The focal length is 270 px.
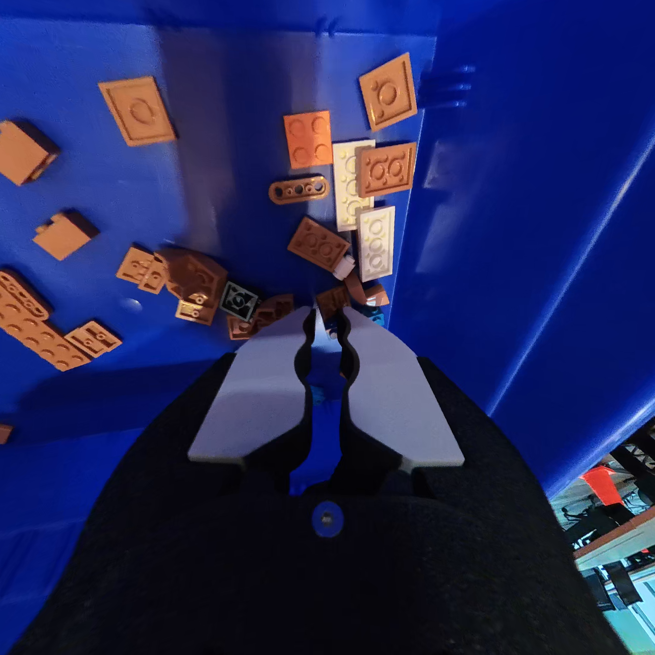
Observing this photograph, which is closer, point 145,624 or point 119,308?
point 145,624

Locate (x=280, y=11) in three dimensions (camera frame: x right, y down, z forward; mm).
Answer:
(-14, -92, 80)

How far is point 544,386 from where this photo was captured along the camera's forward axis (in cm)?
7.5

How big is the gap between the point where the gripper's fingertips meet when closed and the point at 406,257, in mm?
47

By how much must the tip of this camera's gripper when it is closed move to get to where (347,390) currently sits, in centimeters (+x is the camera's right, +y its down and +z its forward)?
(0.6, 2.7, -6.2)

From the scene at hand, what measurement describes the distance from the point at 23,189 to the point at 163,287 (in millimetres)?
53

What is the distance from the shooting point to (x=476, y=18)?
7.6cm

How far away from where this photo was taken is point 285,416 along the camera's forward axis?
0.242ft

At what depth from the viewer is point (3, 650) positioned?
0.358ft

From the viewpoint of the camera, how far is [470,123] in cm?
8.3

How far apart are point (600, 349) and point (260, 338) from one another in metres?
0.10

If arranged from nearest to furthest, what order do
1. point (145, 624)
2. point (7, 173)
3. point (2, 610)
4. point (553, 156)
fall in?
1. point (145, 624)
2. point (553, 156)
3. point (7, 173)
4. point (2, 610)

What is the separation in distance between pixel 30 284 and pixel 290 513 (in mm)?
144

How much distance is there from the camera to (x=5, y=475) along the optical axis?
15.7 centimetres

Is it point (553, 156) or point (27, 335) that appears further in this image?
point (27, 335)

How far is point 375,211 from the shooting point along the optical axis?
113mm

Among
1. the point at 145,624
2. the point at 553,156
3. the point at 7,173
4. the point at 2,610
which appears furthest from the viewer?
the point at 2,610

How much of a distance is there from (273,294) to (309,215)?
0.04m

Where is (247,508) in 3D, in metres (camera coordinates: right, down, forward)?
(-0.015, 0.034, 0.051)

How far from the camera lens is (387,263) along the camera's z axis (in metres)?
0.13

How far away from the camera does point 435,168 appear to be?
4.01 inches

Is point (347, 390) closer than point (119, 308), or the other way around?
point (347, 390)

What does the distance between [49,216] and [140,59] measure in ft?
0.21

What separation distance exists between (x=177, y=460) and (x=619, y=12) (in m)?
0.12

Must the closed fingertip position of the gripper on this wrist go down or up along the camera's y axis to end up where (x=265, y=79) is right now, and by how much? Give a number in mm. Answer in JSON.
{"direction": "up", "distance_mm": 73}

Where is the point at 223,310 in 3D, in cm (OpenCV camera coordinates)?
(-5.3, -0.8, 14.0)

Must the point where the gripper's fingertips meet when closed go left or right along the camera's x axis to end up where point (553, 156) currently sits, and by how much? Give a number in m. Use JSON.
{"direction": "right", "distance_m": 0.052}
